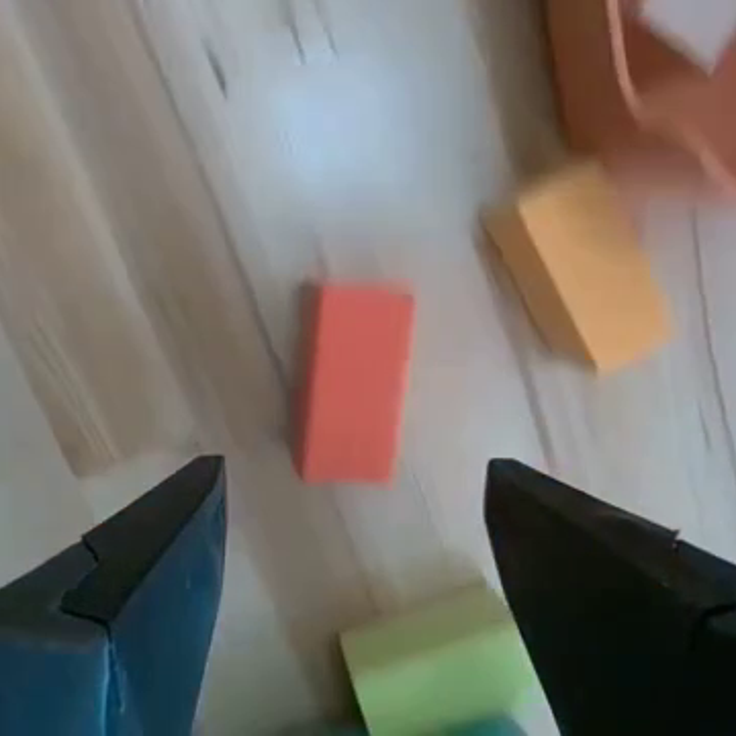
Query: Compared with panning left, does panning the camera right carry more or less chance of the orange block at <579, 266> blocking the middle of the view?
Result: More
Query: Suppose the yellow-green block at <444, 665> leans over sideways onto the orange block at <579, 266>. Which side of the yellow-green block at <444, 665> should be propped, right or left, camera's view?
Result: Right
